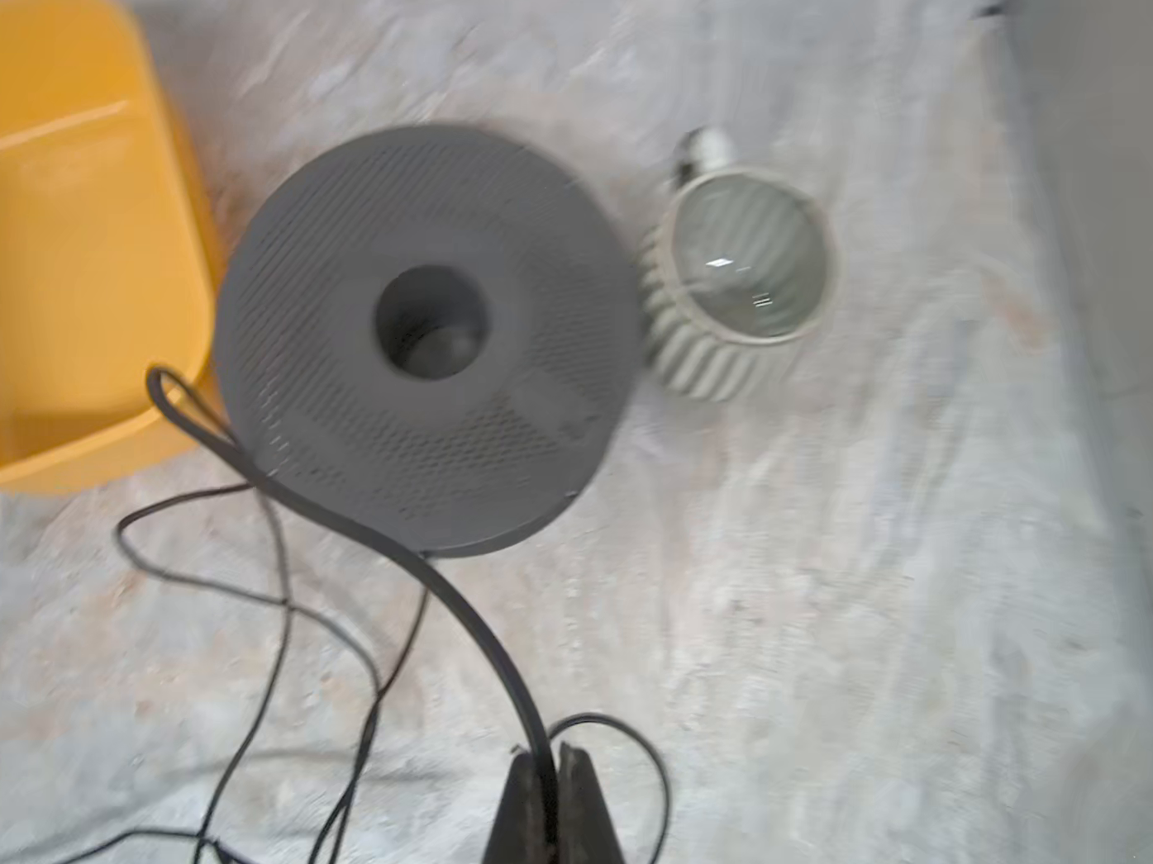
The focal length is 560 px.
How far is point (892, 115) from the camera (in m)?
0.37
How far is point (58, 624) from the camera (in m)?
0.29
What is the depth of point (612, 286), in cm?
26.8
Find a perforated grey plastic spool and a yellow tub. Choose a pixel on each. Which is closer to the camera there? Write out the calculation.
Perforated grey plastic spool: at (426, 328), depth ≈ 29.5 cm
Yellow tub: at (18, 252), depth ≈ 33.3 cm
Comparison: 29.5 < 33.3
Closer: perforated grey plastic spool
